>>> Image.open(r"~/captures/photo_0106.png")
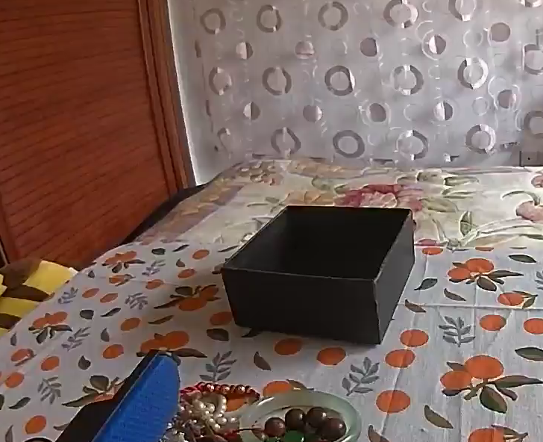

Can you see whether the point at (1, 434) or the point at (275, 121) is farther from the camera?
the point at (275, 121)
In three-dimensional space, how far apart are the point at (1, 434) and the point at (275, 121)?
around 2.200 metres
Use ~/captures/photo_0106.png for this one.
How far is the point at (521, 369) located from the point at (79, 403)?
around 0.327 metres
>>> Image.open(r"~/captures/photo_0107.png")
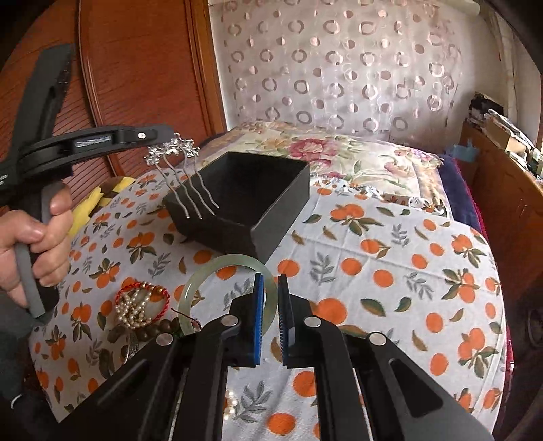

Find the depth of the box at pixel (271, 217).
around 0.190 metres
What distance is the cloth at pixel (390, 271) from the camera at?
around 0.182 metres
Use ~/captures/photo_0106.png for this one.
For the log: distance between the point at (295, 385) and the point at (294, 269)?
around 0.158 metres
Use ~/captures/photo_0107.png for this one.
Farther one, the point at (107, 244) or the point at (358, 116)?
the point at (358, 116)
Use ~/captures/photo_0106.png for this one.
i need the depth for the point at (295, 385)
around 0.304 metres
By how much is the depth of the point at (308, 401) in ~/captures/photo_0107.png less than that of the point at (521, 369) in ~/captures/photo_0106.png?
0.152 metres
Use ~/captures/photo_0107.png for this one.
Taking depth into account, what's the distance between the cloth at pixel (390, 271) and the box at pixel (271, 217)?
around 0.131 metres
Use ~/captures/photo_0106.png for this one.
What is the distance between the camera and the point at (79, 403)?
around 0.319 metres
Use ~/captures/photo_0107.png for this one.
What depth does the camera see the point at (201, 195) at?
around 0.263 metres
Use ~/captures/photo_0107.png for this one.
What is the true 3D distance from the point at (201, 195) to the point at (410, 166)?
around 1.039 metres
